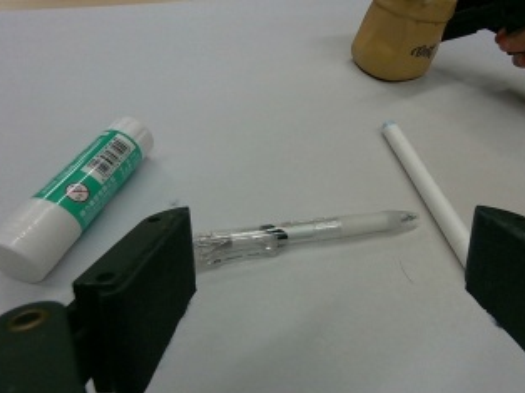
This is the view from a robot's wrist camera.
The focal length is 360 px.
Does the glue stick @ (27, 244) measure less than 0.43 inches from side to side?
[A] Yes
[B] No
[B] No
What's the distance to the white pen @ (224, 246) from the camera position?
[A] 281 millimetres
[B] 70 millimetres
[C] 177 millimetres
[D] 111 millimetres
[C] 177 millimetres
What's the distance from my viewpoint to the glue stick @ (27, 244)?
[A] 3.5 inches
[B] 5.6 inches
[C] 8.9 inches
[B] 5.6 inches
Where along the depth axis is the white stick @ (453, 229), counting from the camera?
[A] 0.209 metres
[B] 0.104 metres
[A] 0.209 metres
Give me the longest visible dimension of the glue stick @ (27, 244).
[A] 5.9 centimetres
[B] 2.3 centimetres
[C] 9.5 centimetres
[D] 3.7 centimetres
[C] 9.5 centimetres
